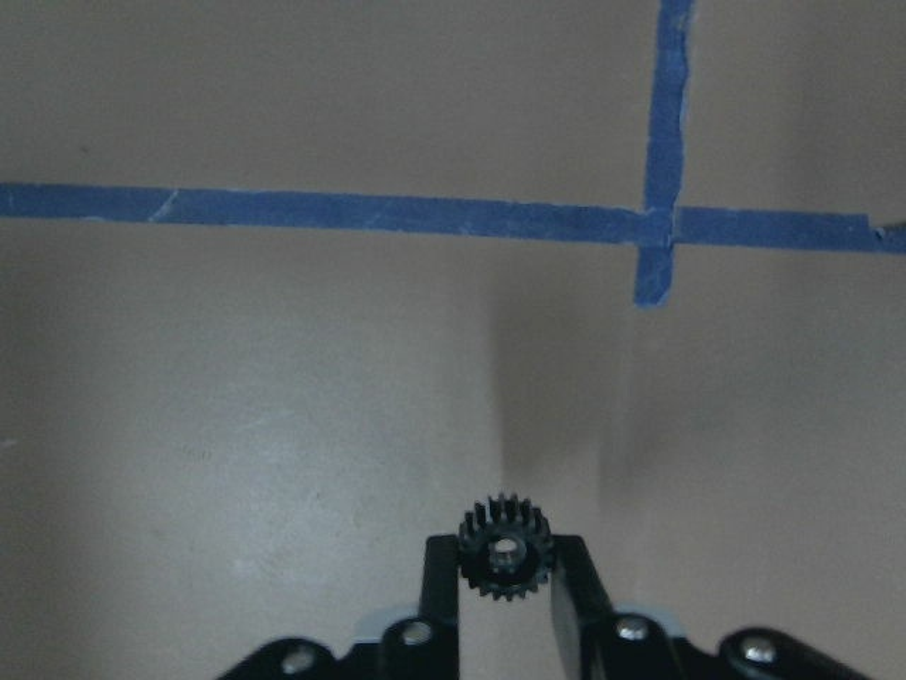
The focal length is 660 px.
Would the gear make it through a 4 cm-wide passage? Answer: Yes
